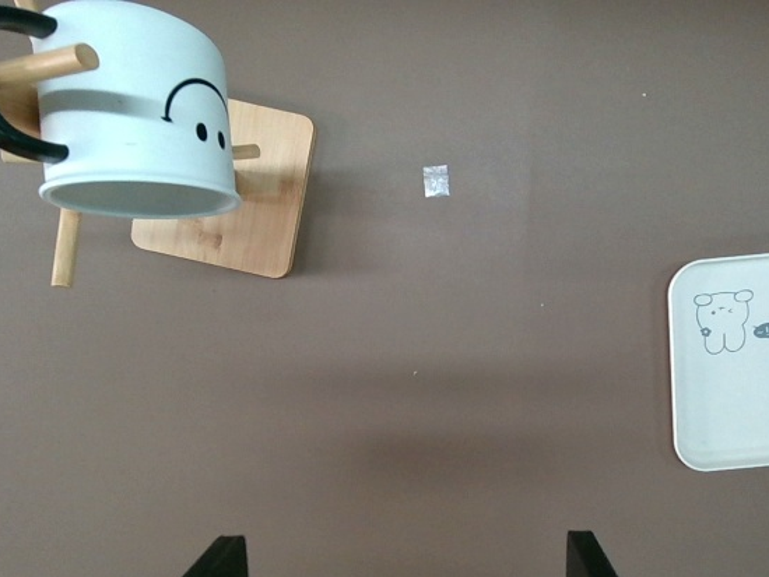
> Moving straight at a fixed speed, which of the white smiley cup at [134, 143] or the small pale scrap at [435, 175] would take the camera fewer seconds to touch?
the white smiley cup
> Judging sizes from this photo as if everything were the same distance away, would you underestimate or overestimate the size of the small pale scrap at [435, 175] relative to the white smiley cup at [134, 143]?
underestimate
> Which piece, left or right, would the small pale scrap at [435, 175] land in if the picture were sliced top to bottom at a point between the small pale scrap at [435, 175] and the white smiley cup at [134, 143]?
right
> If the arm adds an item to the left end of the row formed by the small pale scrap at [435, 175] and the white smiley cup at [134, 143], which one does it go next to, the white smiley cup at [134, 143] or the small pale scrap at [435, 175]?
the white smiley cup
